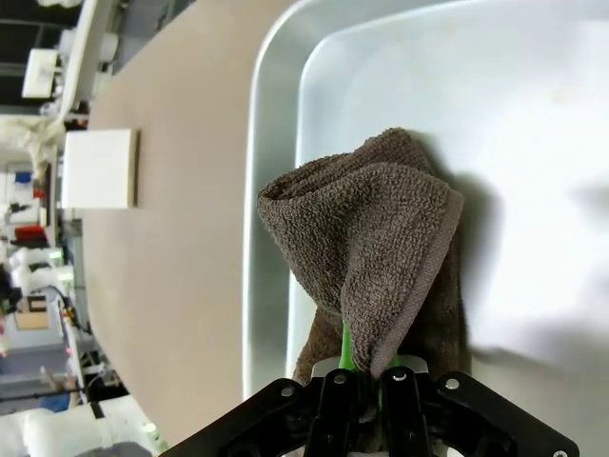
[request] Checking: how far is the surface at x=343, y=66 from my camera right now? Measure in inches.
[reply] 6.9 inches.
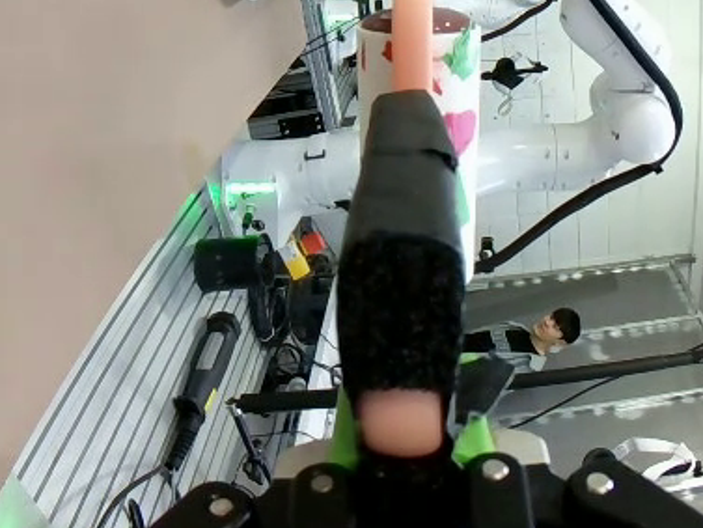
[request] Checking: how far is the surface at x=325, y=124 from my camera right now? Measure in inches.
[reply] 87.8 inches.
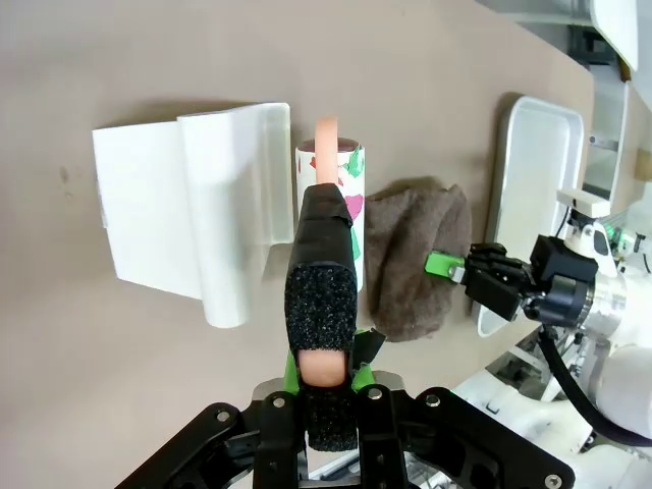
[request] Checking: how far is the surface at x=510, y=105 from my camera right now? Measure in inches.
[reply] 16.7 inches.
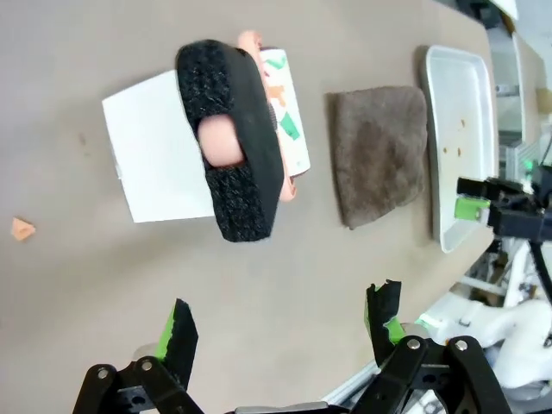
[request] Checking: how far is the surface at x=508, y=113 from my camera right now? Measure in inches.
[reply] 95.5 inches.
